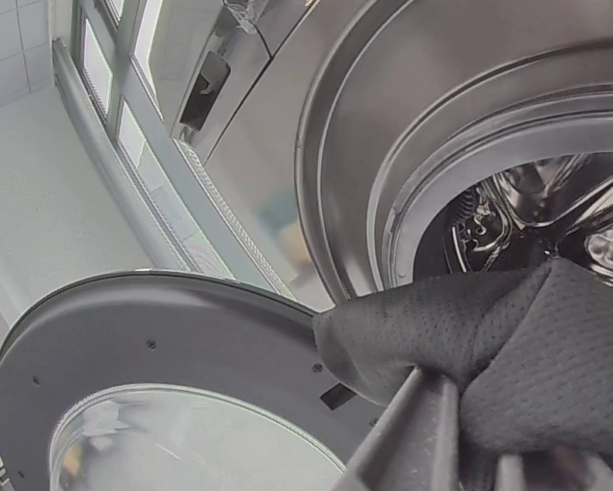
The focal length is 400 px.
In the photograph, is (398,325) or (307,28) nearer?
(398,325)

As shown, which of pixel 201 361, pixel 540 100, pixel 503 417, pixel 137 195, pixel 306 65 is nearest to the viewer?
pixel 503 417

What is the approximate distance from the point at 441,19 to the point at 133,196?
3887mm

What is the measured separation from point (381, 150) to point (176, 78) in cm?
19.7

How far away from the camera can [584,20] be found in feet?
0.301

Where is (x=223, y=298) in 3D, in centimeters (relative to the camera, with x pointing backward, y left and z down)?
(-32.7, 6.4, 4.1)

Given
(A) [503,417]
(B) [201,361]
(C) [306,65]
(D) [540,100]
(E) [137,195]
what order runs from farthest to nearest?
(E) [137,195]
(B) [201,361]
(C) [306,65]
(D) [540,100]
(A) [503,417]

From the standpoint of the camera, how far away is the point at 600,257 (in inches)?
17.62

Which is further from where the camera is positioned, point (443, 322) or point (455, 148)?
point (455, 148)

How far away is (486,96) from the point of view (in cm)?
14.0

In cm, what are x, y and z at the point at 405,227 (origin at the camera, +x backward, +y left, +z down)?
(-22.1, -5.4, -0.9)

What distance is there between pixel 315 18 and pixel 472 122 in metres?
0.089

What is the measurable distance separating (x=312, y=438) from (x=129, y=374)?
15.0 centimetres

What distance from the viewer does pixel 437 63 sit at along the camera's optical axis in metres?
0.147

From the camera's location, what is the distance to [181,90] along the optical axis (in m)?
0.310

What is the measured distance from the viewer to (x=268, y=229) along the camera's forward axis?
36.4cm

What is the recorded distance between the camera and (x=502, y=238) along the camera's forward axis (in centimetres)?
52.9

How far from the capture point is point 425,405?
0.077 metres

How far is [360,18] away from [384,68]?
0.085ft

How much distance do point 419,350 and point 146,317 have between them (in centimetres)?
28.0

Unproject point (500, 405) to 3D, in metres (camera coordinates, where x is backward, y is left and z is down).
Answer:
(-0.068, -0.033, 0.031)

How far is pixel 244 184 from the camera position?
1.120ft

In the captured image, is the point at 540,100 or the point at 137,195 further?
the point at 137,195
